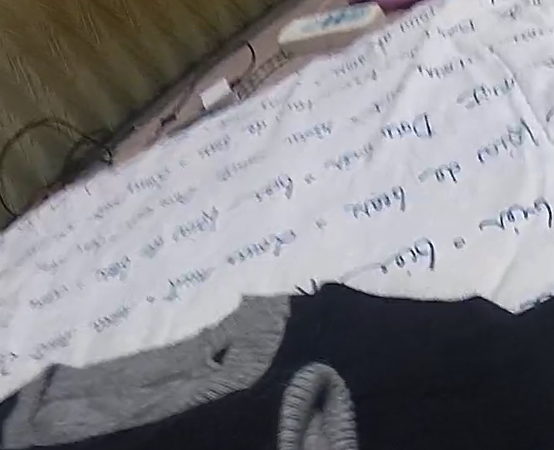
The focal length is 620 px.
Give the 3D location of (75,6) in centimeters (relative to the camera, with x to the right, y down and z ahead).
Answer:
(-35.8, -41.4, 105.3)

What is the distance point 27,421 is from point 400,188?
270mm

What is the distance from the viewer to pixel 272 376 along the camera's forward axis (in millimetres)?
268

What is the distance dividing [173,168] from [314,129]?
16.1 centimetres

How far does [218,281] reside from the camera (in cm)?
37.5

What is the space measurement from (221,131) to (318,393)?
41.2cm

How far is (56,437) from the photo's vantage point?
0.317 metres

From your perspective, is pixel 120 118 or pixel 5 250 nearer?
pixel 5 250

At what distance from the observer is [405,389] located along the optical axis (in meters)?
0.214

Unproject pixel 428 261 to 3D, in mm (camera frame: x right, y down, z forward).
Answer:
(70, 16, 284)

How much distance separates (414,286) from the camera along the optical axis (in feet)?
0.903

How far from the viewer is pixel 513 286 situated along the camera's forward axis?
0.794 feet

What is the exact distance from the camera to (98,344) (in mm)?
395

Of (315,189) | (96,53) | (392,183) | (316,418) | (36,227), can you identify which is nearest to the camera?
(316,418)

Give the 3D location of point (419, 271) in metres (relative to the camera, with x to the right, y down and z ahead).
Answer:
(0.066, 0.020, 0.282)

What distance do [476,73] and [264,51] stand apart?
58.1cm

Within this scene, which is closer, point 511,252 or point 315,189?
point 511,252

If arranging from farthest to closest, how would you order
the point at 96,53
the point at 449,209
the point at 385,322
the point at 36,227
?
the point at 96,53, the point at 36,227, the point at 449,209, the point at 385,322

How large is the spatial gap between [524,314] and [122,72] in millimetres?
1035

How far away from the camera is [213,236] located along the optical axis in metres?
0.425

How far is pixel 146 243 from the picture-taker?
0.482 meters

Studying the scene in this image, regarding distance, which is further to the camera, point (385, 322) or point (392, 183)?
point (392, 183)

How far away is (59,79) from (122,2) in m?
0.194
